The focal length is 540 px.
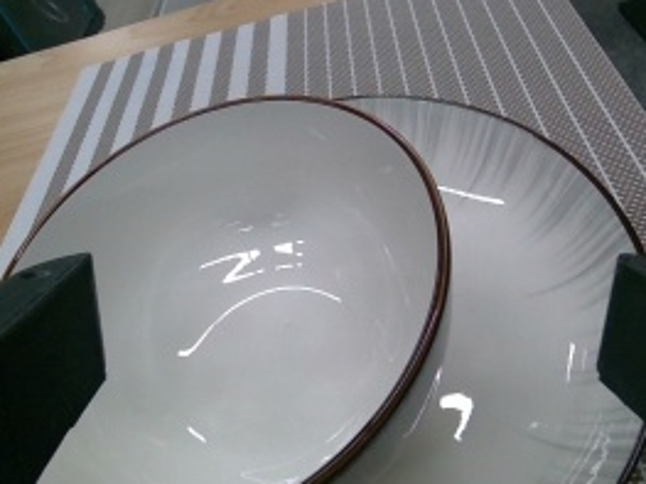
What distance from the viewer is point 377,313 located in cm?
17.9

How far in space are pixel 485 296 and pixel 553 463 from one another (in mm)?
58

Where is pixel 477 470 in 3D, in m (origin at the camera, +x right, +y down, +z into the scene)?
(0.042, 0.062, 0.146)

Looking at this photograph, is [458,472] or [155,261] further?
[155,261]

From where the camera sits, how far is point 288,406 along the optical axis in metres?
0.17

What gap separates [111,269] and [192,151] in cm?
4.6

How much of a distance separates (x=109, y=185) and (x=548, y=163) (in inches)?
5.56

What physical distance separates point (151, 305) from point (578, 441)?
0.436 feet

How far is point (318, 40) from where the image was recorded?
31.7cm

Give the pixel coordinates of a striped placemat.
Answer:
(475, 30)

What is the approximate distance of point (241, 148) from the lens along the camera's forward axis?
0.551 feet

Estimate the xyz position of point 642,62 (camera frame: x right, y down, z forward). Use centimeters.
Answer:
(71.7, -40.4, 121.5)

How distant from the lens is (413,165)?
12.9cm

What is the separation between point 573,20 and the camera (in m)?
0.27

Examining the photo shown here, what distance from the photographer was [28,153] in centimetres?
32.2

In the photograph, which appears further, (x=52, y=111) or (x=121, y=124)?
(x=52, y=111)

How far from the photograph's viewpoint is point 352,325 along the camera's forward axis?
183 mm

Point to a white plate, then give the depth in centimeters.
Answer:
(534, 315), 16.7 centimeters

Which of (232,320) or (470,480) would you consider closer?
(470,480)
